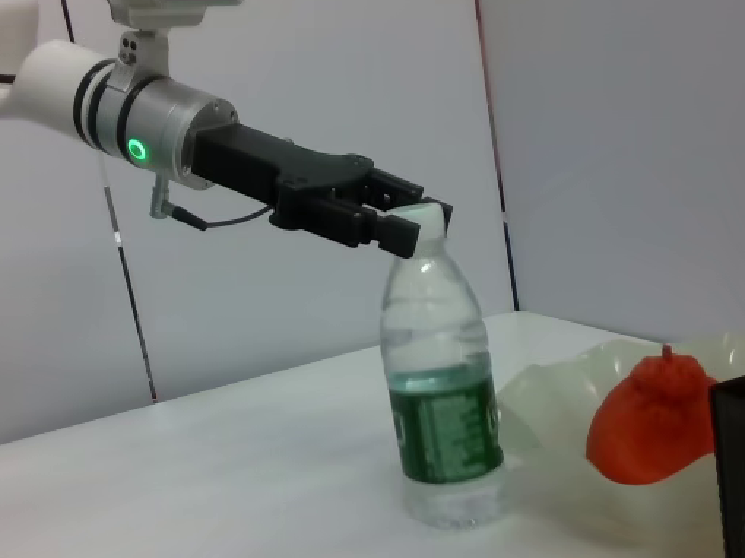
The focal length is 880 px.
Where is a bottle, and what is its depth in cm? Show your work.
Position in the image: (434, 333)
Edge pixels: (414, 207), (462, 527)
Size in pixels = sqrt((462 - 414)**2 + (527 - 207)**2) = 324 px
Physical size ~ 18.1 cm
Distance = focal length * physical size / size in pixels = 880 * 18.1 / 324 = 49.2 cm
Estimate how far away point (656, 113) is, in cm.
72.2
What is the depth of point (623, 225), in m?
0.794
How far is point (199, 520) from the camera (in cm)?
57.2
